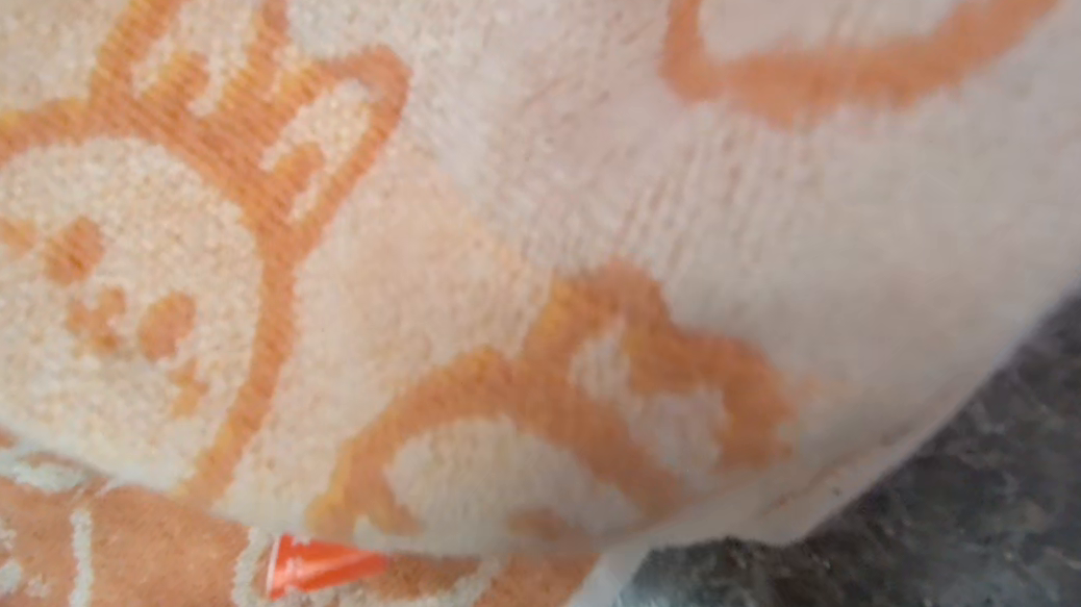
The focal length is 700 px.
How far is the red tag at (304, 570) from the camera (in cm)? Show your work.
Physical span ≈ 1.6 cm
Opposite edges: (269, 564), (361, 581)
Span in pixels = √((361 − 269)² + (581 − 564)²) = 94 px
Distance from the camera = focal length × physical span / span in pixels = 700 × 1.6 / 94 = 11.9 cm
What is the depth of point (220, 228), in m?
0.09
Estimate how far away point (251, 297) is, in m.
0.09
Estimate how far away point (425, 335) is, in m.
0.09
